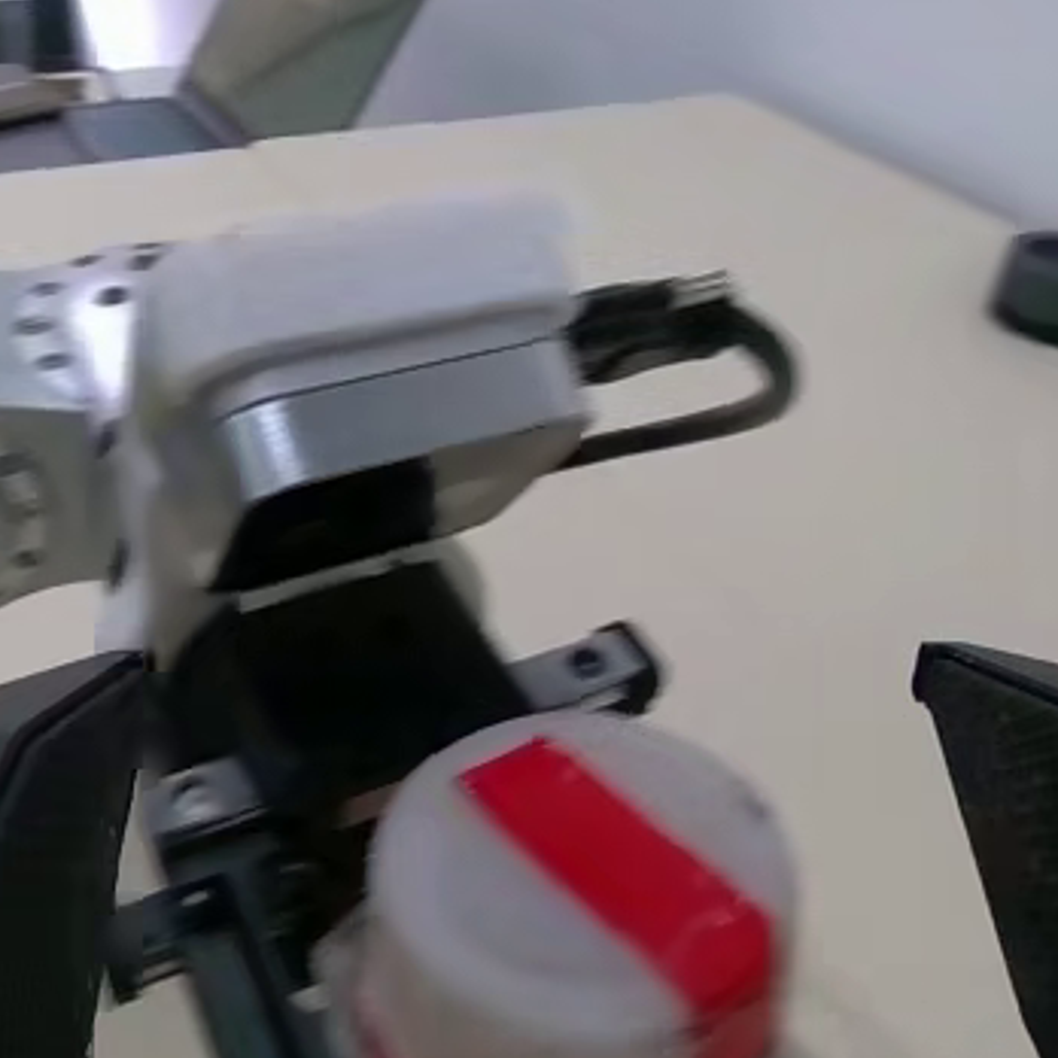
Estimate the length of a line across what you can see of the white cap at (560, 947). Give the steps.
Actual size ≈ 3.7 cm
Edges: (369, 922), (782, 977)
Size in pixels = √((782 - 369)² + (977 - 922)²) = 417 px
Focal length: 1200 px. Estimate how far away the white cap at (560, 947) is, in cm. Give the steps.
Depth = focal length · actual size / size in pixels = 1200 · 3.7 / 417 = 10.6 cm
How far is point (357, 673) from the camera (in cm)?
16.4
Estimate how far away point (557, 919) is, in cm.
10.6
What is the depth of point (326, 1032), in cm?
13.5
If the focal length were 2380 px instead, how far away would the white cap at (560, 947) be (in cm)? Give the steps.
Depth = focal length · actual size / size in pixels = 2380 · 3.7 / 417 = 21.1 cm
